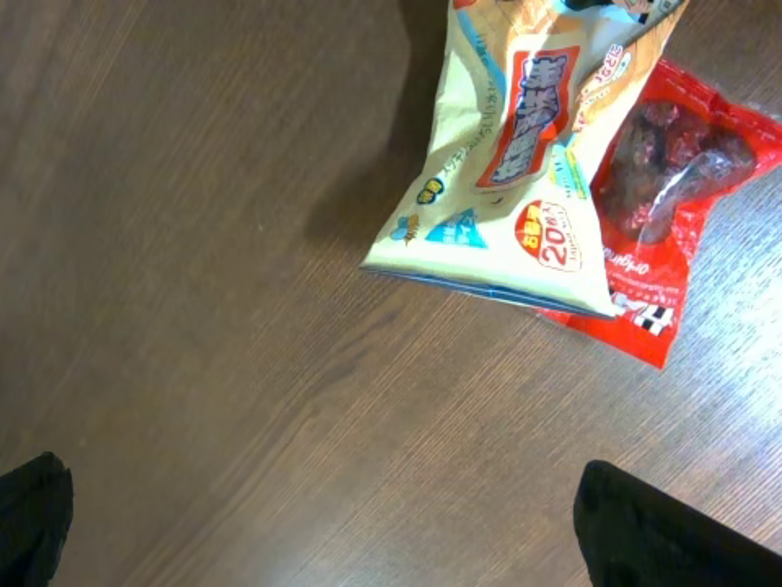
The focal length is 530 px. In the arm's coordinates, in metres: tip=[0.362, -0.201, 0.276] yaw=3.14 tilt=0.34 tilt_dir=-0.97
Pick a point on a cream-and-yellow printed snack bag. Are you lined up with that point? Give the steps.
Cream-and-yellow printed snack bag: at (520, 147)
Spot straight below the gripper: (402, 283)
Error right in the image ≈ 0.064 m
Error up in the image ≈ 0.084 m
Image right, in the arm's axes = (cos(yaw), sin(yaw)) = (cos(3.14), sin(3.14)) = (-1.000, 0.002)
Image up, in the arm's axes = (-sin(yaw), cos(yaw)) = (-0.002, -1.000)
Move = error right × image right + error up × image up = 0.064 × (-1.000, 0.002) + 0.084 × (-0.002, -1.000) = (-0.064, -0.084) m
Goal = tip + move = (0.362, -0.201) + (-0.064, -0.084) = (0.298, -0.285) m
Distance to move = √((-0.064)² + (-0.084)²) = 0.106 m
Lined up (within 0.02 m)? 0.106 ≥ 0.02, so no
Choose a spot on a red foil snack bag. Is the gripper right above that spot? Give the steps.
Red foil snack bag: at (686, 180)
Spot straight below the gripper: (402, 283)
Error right in the image ≈ 0.154 m
Error up in the image ≈ 0.067 m
Image right, in the arm's axes = (cos(yaw), sin(yaw)) = (cos(3.14), sin(3.14)) = (-1.000, 0.002)
Image up, in the arm's axes = (-sin(yaw), cos(yaw)) = (-0.002, -1.000)
Move = error right × image right + error up × image up = 0.154 × (-1.000, 0.002) + 0.067 × (-0.002, -1.000) = (-0.154, -0.067) m
Goal = tip + move = (0.362, -0.201) + (-0.154, -0.067) = (0.208, -0.268) m
Distance to move = √((-0.154)² + (-0.067)²) = 0.168 m
Lined up (within 0.02 m)? 0.168 ≥ 0.02, so no
